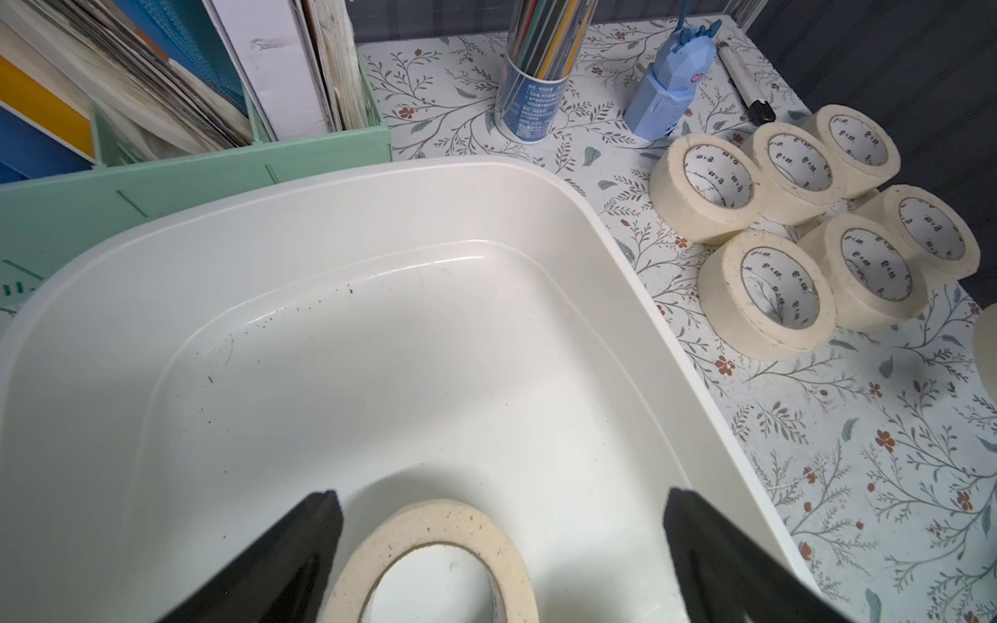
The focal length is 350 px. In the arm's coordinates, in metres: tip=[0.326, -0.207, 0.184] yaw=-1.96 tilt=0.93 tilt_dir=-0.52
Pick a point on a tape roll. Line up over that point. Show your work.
Tape roll: pixel (438, 522)
Spot straight below the gripper: (460, 499)
Error right in the picture ~ -0.013 m
Error up in the picture ~ -0.012 m
Picture right, in the arm's axes = (cos(yaw), sin(yaw)) = (cos(-1.96), sin(-1.96)) = (-0.379, -0.925)
Picture up, in the arm's axes = (-sin(yaw), cos(yaw)) = (0.925, -0.379)
Move = error right * picture right + error up * picture up = -0.013 * (-0.379, -0.925) + (-0.012) * (0.925, -0.379) = (-0.006, 0.017) m
Target = tip + move = (0.326, -0.207) + (-0.006, 0.017) = (0.320, -0.190) m
Distance to move = sqrt((-0.006)**2 + 0.017**2) = 0.018 m
Already lined up (within 0.02 m)? 0.018 < 0.02, so yes
